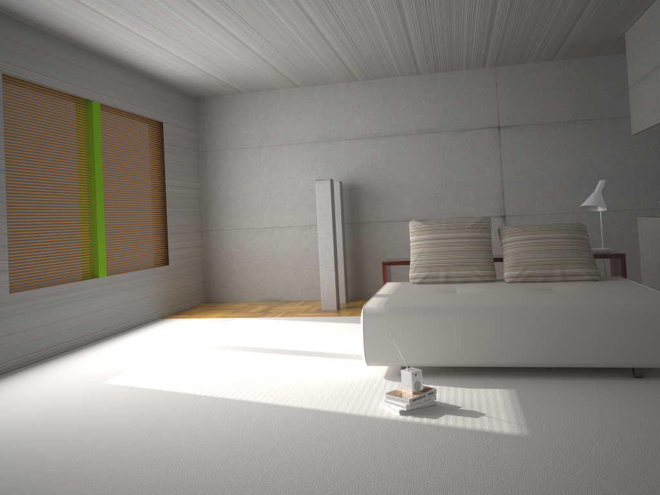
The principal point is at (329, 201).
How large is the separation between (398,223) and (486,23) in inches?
122

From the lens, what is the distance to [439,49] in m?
6.85

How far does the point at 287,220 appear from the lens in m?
8.43

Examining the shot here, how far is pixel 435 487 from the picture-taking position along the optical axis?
243 cm

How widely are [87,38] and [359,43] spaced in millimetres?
2900

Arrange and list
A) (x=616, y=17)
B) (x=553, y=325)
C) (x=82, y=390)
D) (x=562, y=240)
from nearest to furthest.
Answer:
(x=553, y=325) < (x=82, y=390) < (x=562, y=240) < (x=616, y=17)

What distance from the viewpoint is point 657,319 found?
3.72 meters

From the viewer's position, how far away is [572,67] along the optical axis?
761cm

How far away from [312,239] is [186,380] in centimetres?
418

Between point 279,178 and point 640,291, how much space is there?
17.5 feet

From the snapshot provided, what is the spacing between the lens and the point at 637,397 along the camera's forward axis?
3.44 m

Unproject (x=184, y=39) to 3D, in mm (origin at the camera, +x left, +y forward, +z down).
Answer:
(1536, 6020, -1715)

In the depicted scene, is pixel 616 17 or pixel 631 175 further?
pixel 631 175

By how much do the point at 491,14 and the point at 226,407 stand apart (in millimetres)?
4450

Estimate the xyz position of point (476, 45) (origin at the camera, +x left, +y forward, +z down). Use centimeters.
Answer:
(-174, 677, -186)

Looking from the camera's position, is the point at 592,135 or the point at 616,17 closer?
the point at 616,17

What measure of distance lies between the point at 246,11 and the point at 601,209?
390 centimetres

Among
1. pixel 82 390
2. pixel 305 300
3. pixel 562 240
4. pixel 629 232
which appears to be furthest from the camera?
pixel 305 300

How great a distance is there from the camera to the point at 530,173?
7.70m

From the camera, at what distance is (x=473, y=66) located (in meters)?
7.75

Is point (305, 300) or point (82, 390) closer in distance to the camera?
point (82, 390)

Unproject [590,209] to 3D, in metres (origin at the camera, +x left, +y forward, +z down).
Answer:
(-2.56, 5.61, 0.07)

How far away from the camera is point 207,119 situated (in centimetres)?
875
